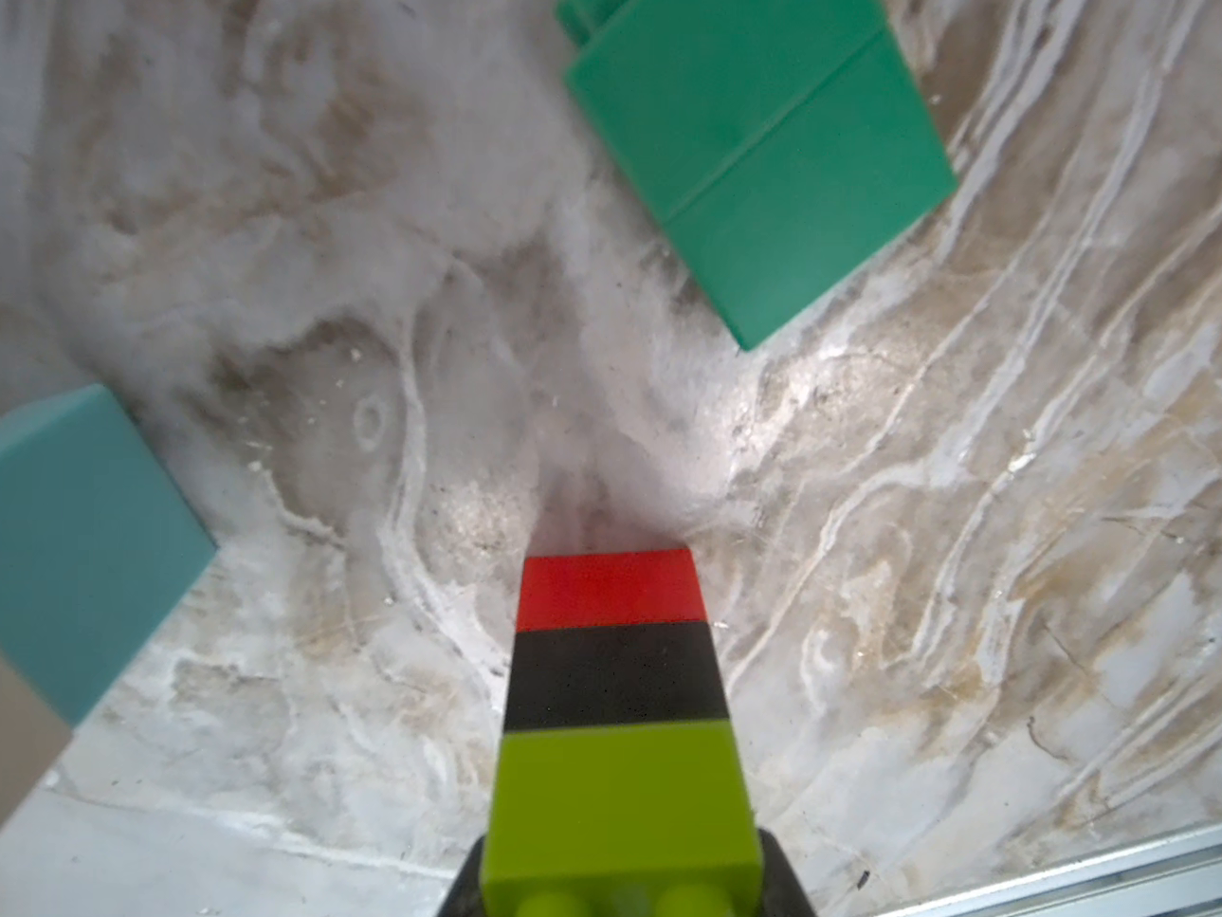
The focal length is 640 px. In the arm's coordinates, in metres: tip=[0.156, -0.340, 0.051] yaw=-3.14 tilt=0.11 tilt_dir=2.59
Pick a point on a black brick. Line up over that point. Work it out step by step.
Black brick: at (612, 675)
Where the gripper would land: (610, 657)
Error right in the picture ~ -0.001 m
Error up in the picture ~ 0.025 m (as if seen from straight overhead; perspective puts the point's pixel below the landing spot)
Picture right, in the arm's axes = (cos(yaw), sin(yaw)) = (cos(-3.14), sin(-3.14)) = (-1.000, -0.002)
Picture up, in the arm's axes = (-sin(yaw), cos(yaw)) = (0.002, -1.000)
Move = error right * picture right + error up * picture up = -0.001 * (-1.000, -0.002) + 0.025 * (0.002, -1.000) = (0.001, -0.025) m
Goal = tip + move = (0.156, -0.340) + (0.001, -0.025) = (0.157, -0.365) m
Distance to move = sqrt(0.001**2 + (-0.025)**2) = 0.025 m
Lined up before the move (within 0.02 m)? 0.025 >= 0.02, so no
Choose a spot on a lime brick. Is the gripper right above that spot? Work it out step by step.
Lime brick: at (620, 799)
Where the gripper would land: (610, 657)
Error right in the picture ~ -0.001 m
Error up in the picture ~ 0.025 m (as if seen from straight overhead; perspective puts the point's pixel below the landing spot)
Picture right, in the arm's axes = (cos(yaw), sin(yaw)) = (cos(-3.14), sin(-3.14)) = (-1.000, -0.002)
Picture up, in the arm's axes = (-sin(yaw), cos(yaw)) = (0.002, -1.000)
Move = error right * picture right + error up * picture up = -0.001 * (-1.000, -0.002) + 0.025 * (0.002, -1.000) = (0.001, -0.025) m
Goal = tip + move = (0.156, -0.340) + (0.001, -0.025) = (0.157, -0.365) m
Distance to move = sqrt(0.001**2 + (-0.025)**2) = 0.025 m
Lined up (within 0.02 m)? 0.025 >= 0.02, so no
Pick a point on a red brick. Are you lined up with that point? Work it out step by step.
Red brick: at (609, 587)
Where the gripper would land: (610, 657)
Error right in the picture ~ 0.000 m
Error up in the picture ~ 0.025 m
Picture right, in the arm's axes = (cos(yaw), sin(yaw)) = (cos(-3.14), sin(-3.14)) = (-1.000, -0.002)
Picture up, in the arm's axes = (-sin(yaw), cos(yaw)) = (0.002, -1.000)
Move = error right * picture right + error up * picture up = 0.000 * (-1.000, -0.002) + 0.025 * (0.002, -1.000) = (0.000, -0.025) m
Goal = tip + move = (0.156, -0.340) + (0.000, -0.025) = (0.156, -0.365) m
Distance to move = sqrt(0.000**2 + (-0.025)**2) = 0.025 m
Lined up (within 0.02 m)? 0.025 >= 0.02, so no
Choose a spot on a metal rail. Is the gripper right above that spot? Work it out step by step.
Metal rail: at (1109, 908)
Where the gripper would land: (610, 657)
Error right in the picture ~ 0.149 m
Error up in the picture ~ -0.103 m
Picture right, in the arm's axes = (cos(yaw), sin(yaw)) = (cos(-3.14), sin(-3.14)) = (-1.000, -0.002)
Picture up, in the arm's axes = (-sin(yaw), cos(yaw)) = (0.002, -1.000)
Move = error right * picture right + error up * picture up = 0.149 * (-1.000, -0.002) + (-0.103) * (0.002, -1.000) = (-0.149, 0.103) m
Goal = tip + move = (0.156, -0.340) + (-0.149, 0.103) = (0.007, -0.237) m
Distance to move = sqrt((-0.149)**2 + 0.103**2) = 0.181 m
Lined up (within 0.02 m)? 0.181 >= 0.02, so no
